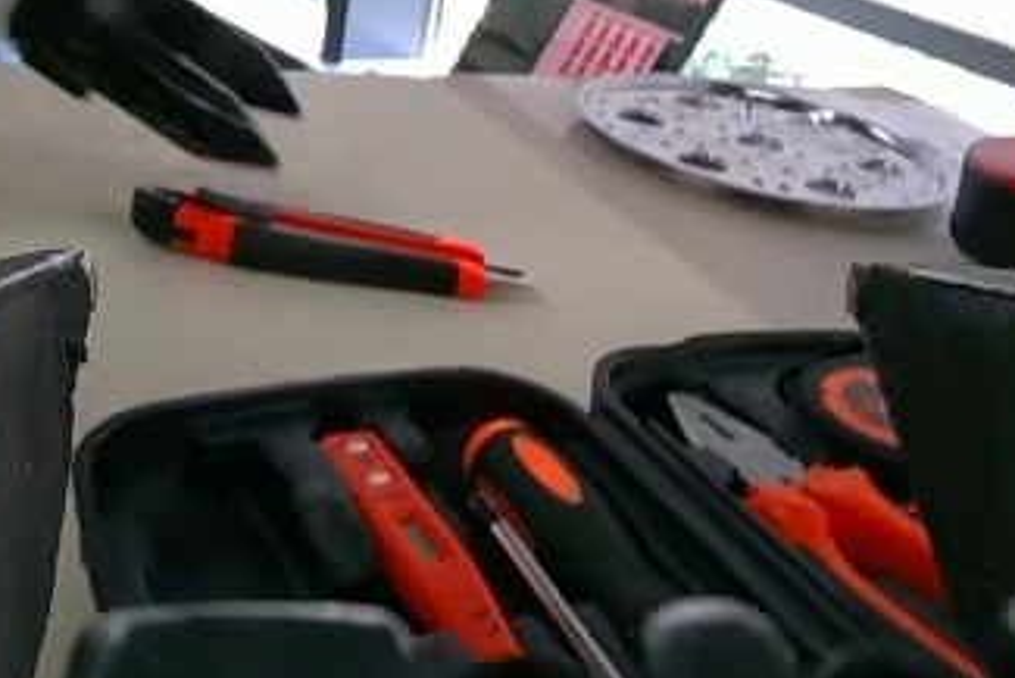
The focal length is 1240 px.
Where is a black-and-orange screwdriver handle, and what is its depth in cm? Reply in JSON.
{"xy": [170, 217], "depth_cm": 44.9}
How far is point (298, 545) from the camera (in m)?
0.29
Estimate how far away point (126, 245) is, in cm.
45.3
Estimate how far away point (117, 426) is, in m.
0.29
